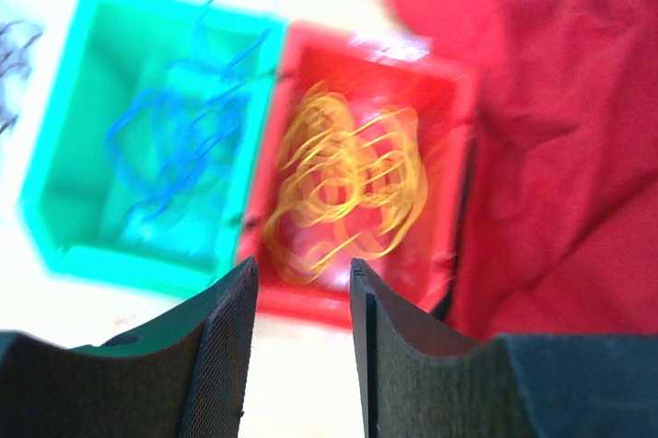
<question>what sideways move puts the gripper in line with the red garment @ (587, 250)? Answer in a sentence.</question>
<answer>To be in line with the red garment @ (587, 250), the fingertips should slide 175 millimetres right.</answer>
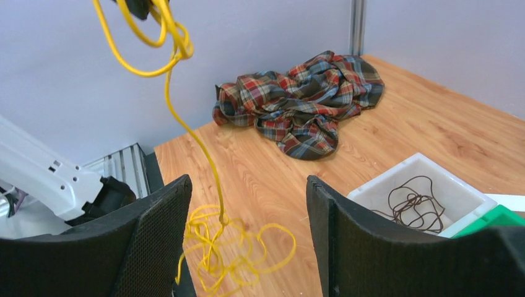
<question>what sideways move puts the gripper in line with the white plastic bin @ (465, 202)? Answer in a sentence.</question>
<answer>To be in line with the white plastic bin @ (465, 202), the fingertips should slide 294 millimetres right.</answer>
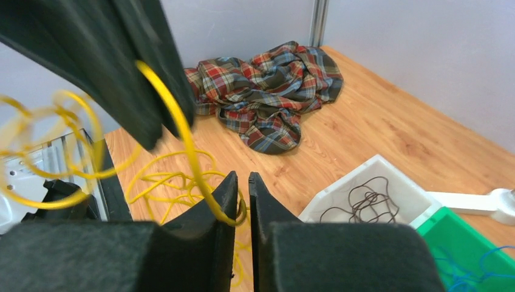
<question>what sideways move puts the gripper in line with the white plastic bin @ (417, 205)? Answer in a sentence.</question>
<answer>To be in line with the white plastic bin @ (417, 205), the fingertips should slide 258 millimetres right.</answer>
